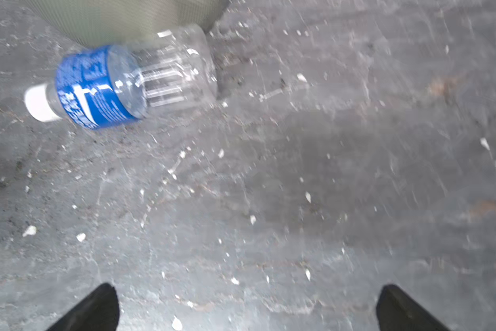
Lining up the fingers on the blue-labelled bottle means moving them 9.9 cm left and 3.3 cm up.
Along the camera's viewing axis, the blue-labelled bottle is 20.8 cm out.
